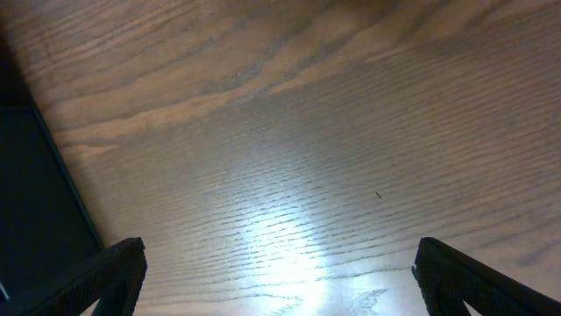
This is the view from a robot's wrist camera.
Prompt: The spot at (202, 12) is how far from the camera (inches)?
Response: 8.3

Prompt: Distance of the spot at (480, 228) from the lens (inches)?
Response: 8.4

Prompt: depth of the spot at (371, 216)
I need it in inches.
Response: 8.9

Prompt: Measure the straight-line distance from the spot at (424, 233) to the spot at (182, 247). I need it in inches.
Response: 8.2

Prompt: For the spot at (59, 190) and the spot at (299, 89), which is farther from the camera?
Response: spot at (59, 190)

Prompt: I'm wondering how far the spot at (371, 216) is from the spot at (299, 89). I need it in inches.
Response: 4.5

